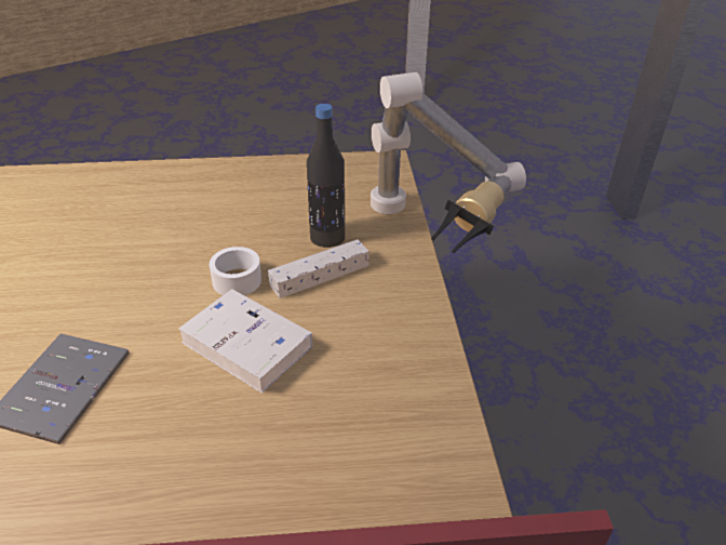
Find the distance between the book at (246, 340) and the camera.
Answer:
Around 1.15 m.
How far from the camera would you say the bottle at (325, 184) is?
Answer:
Around 1.31 m.
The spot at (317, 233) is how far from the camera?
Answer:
Around 1.40 m.
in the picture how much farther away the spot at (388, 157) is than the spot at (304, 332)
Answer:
Around 0.27 m.
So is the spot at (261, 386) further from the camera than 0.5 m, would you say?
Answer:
Yes.
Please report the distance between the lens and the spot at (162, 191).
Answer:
Around 1.57 m.
